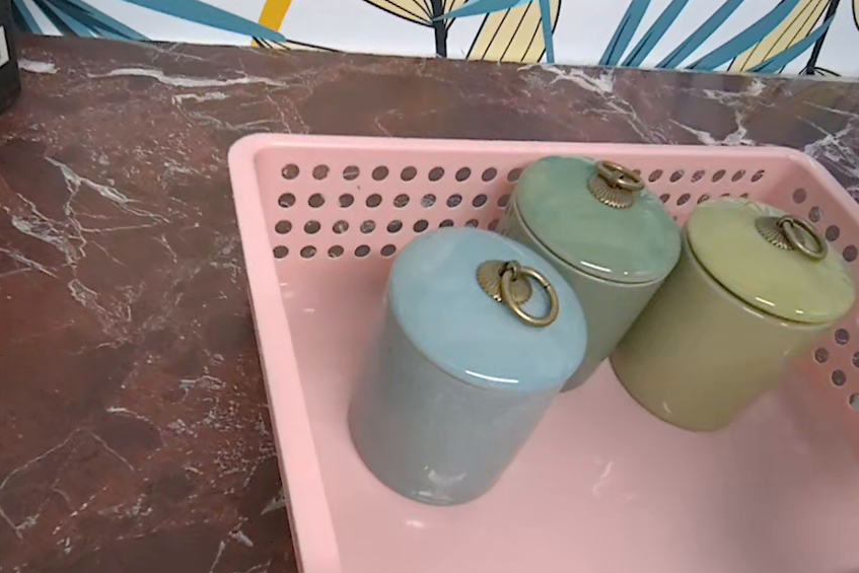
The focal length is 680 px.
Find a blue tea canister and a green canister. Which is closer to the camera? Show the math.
Blue tea canister: at (481, 342), depth ≈ 24.3 cm
Green canister: at (582, 215), depth ≈ 30.1 cm
Comparison: 24.3 < 30.1
Closer to the camera: blue tea canister
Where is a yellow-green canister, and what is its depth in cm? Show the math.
Position in the image: (758, 287)
Edge pixels: (677, 266), (783, 373)
Size in the image = √((783 - 677)² + (373 - 266)²) = 151 px
Real size ≈ 6.9 cm
Depth = focal length · real size / size in the image = 680 · 6.9 / 151 = 31.1 cm
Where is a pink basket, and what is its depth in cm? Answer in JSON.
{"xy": [670, 566], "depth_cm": 30.9}
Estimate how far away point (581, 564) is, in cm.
30.2
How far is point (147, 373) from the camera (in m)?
0.32
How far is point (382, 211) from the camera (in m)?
0.35
